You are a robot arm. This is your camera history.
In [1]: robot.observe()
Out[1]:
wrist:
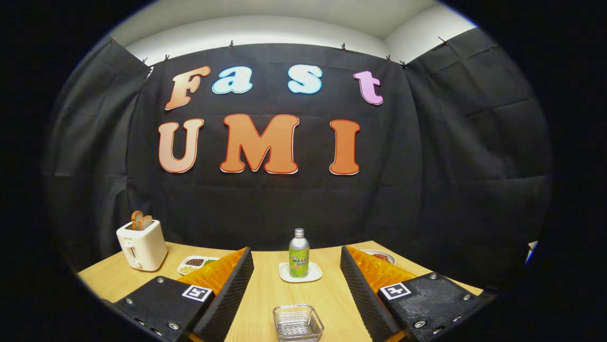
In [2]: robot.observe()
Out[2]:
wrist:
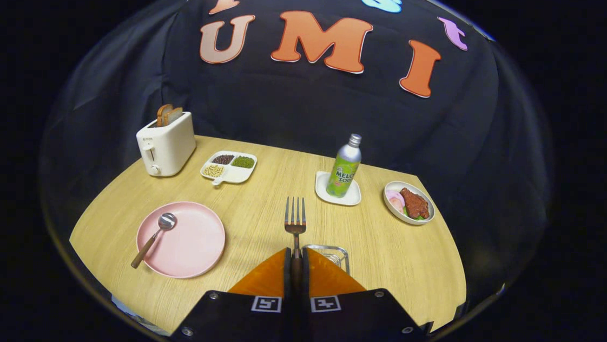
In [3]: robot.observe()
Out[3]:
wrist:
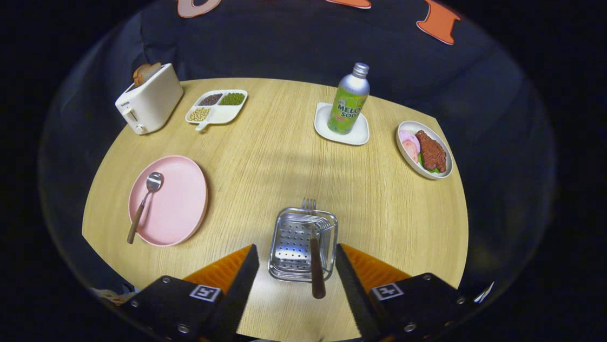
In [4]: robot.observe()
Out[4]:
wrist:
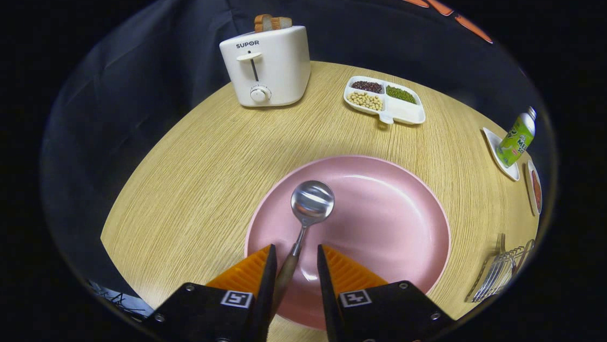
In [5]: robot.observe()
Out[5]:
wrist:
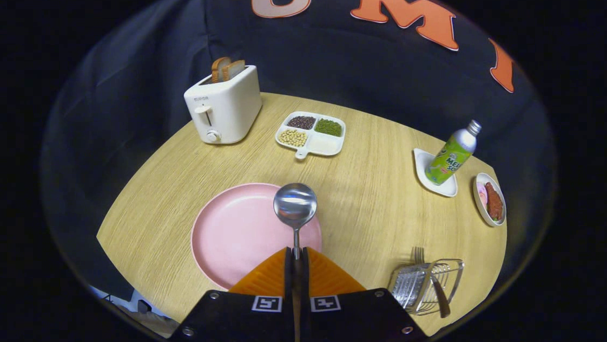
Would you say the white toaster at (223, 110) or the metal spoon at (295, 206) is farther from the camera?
Of the pair the white toaster at (223, 110) and the metal spoon at (295, 206), the one farther out is the white toaster.
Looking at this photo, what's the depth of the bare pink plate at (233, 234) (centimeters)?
The distance from the camera to the bare pink plate at (233, 234) is 25.7 cm.
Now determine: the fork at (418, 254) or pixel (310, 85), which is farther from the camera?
Between the fork at (418, 254) and pixel (310, 85), the one lying at greater depth is pixel (310, 85).
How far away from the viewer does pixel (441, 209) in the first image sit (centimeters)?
The camera sees pixel (441, 209) in the first image at a depth of 83.3 cm.
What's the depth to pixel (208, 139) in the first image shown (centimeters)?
Along the camera's viewing axis, pixel (208, 139) in the first image shown is 77.9 cm out.
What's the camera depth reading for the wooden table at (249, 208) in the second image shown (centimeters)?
Relative to the camera, the wooden table at (249, 208) in the second image shown sits at a depth of 41.0 cm.
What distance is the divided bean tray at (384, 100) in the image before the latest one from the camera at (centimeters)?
The picture puts the divided bean tray at (384, 100) in the image before the latest one at a depth of 29.3 cm.
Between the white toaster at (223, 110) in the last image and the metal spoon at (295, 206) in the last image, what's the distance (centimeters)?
distance from the white toaster at (223, 110) in the last image to the metal spoon at (295, 206) in the last image is roughly 30.0 cm
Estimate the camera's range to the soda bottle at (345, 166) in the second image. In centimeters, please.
Seen from the camera, the soda bottle at (345, 166) in the second image lies at a depth of 42.4 cm.
